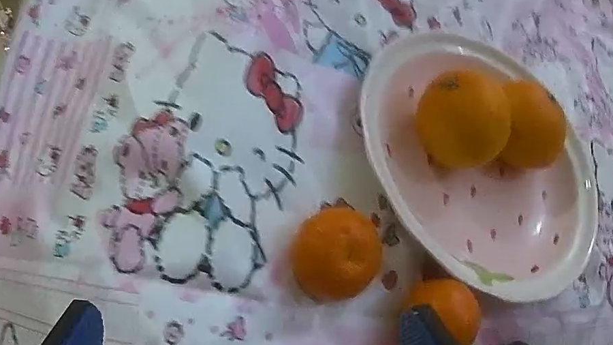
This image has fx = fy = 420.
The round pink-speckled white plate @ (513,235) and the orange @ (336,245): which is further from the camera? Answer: The round pink-speckled white plate.
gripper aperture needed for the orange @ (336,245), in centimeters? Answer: 4.3 centimeters.
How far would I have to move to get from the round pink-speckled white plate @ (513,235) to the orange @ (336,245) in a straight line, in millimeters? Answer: 146 millimeters.
